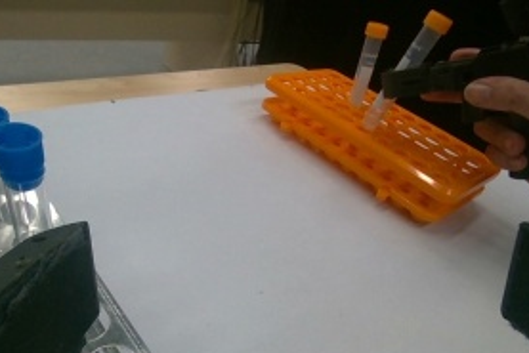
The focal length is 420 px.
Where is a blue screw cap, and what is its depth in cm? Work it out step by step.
Location: (12, 138)
Edge pixels: (15, 123), (15, 189)
Size in the image = 189 - 123 = 66 px
Actual size: about 2.3 cm
Depth = focal length * actual size / size in the image = 420 * 2.3 / 66 = 14.6 cm
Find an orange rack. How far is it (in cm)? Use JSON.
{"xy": [426, 172], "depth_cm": 37.2}
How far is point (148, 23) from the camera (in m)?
1.607
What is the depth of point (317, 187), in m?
0.401
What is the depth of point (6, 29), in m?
1.339
